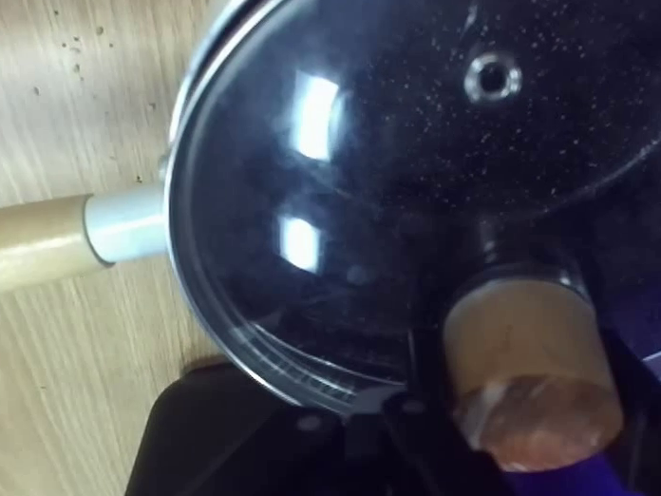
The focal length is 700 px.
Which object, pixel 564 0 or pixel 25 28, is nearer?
pixel 564 0

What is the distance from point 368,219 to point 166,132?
0.467 ft

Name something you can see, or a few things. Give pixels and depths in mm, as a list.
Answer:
- lid [373,162]: 154 mm

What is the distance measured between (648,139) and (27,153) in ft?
0.80

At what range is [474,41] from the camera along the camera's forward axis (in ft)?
0.45

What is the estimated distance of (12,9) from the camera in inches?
9.69

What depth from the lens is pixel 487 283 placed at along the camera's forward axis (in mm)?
158

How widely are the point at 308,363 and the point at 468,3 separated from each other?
10.3 cm

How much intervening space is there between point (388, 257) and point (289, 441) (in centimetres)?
6.8

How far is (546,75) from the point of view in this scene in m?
0.14

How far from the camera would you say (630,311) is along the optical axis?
0.17m

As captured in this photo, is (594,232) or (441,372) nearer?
(441,372)

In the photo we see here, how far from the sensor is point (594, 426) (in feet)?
0.45

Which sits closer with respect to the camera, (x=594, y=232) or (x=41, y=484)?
(x=594, y=232)

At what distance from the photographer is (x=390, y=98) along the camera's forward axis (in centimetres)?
14.4

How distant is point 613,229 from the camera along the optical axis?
0.16 m

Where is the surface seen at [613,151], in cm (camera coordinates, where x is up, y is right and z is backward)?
(2.1, 6.1, -14.8)

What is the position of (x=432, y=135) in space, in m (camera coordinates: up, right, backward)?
(0.024, 0.022, -0.149)
